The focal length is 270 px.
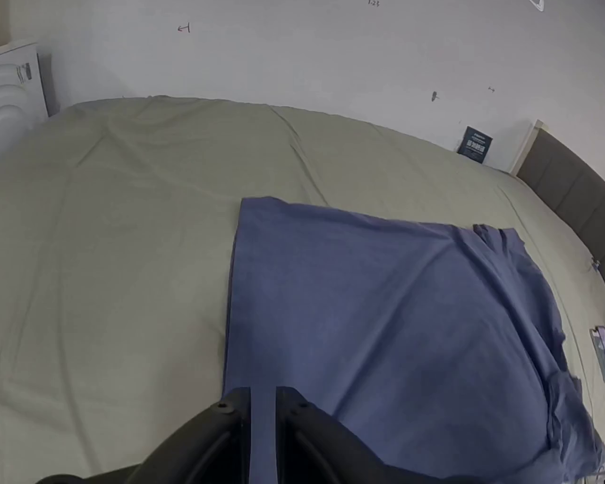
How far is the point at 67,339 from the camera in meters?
0.17

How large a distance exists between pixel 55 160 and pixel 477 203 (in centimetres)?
98.6

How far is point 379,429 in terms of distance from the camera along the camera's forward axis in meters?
0.19

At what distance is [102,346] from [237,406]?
18.9cm

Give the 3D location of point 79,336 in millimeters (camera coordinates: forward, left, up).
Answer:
(181, 209, -85)

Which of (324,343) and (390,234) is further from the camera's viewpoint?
(390,234)

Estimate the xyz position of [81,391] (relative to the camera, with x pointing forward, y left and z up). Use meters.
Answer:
(0.148, 0.184, -0.123)

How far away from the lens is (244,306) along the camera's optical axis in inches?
9.99

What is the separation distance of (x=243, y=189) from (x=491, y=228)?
1.605ft

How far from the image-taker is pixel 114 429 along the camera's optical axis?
138mm

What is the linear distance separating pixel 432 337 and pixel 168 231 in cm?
34.3

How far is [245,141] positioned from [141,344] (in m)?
0.46

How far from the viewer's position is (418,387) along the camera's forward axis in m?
0.23

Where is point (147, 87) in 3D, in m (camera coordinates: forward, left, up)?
(0.810, 0.562, 0.619)

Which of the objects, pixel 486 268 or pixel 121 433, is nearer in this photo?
pixel 121 433

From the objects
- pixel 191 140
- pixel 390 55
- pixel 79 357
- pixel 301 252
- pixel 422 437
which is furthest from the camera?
pixel 390 55

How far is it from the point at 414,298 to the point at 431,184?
399 mm

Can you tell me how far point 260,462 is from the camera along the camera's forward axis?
0.503 ft

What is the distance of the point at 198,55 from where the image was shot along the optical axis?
77.7 centimetres

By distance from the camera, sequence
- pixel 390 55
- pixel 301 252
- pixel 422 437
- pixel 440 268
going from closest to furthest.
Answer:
pixel 422 437, pixel 301 252, pixel 440 268, pixel 390 55

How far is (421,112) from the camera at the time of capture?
0.99 meters

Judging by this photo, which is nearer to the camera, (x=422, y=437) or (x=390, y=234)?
(x=422, y=437)

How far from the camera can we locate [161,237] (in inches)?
11.55
